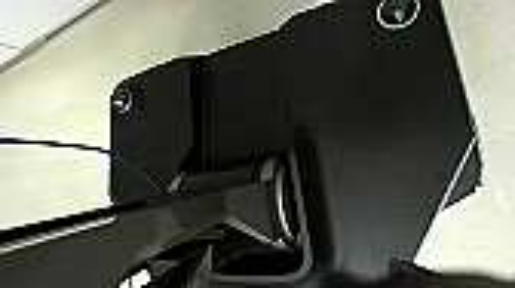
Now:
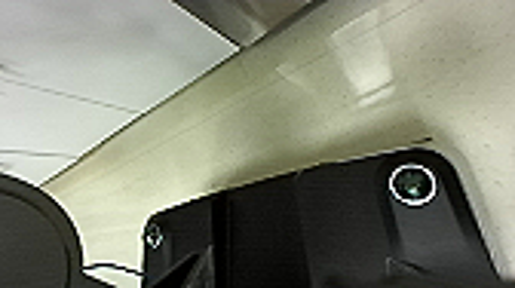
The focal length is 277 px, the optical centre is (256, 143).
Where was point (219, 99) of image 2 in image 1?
out of view
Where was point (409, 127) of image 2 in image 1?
hidden
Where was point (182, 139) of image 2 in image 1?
[147, 32]
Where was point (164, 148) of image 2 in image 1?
[125, 43]
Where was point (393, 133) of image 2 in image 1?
hidden
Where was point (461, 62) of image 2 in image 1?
out of view
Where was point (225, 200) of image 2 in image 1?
[203, 65]
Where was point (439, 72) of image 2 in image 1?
out of view
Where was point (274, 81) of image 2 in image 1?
out of view
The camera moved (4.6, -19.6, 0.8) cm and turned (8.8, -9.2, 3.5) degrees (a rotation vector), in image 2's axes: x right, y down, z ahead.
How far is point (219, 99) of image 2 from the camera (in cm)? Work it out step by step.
In image 1: out of view, so can't triangulate
Estimated depth ≈ 96.5 cm
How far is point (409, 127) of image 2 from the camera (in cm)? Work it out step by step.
In image 1: hidden, so can't triangulate
Estimated depth ≈ 65.1 cm
